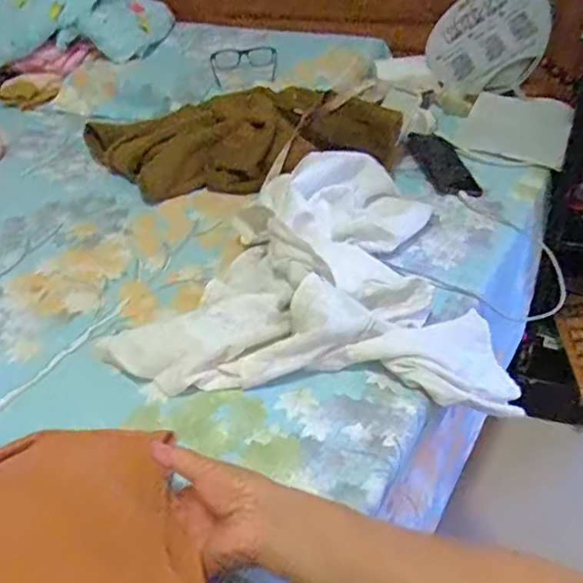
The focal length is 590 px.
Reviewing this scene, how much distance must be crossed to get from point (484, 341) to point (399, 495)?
0.645 ft

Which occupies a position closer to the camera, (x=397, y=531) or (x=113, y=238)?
(x=397, y=531)

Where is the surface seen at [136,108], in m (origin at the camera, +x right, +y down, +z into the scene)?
(-0.305, -0.360, 1.167)

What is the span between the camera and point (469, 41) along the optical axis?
44.70 inches

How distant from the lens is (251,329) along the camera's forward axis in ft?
2.007

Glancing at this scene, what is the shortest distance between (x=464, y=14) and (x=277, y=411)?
89.5 centimetres

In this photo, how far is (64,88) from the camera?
1228mm

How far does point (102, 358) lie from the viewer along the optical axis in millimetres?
627

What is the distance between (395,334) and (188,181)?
0.451m

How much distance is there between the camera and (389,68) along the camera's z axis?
117.7 cm

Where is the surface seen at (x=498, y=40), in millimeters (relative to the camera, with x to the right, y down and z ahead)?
(385, -469, 1106)

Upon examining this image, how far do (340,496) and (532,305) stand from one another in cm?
57.9

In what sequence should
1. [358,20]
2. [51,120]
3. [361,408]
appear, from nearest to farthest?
[361,408]
[51,120]
[358,20]

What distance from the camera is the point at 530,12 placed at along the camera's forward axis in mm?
1057

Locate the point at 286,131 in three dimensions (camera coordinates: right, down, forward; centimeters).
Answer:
(-0.8, -25.0, 92.6)

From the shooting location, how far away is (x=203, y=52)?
124.2 centimetres

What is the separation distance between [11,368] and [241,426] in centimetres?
27.1

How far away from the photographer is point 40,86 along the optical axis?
122.6 cm

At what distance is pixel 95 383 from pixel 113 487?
0.163m

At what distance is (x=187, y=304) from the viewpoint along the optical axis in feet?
2.359

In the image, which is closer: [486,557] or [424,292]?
[486,557]

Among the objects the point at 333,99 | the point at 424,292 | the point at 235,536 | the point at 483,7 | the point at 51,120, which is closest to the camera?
the point at 235,536
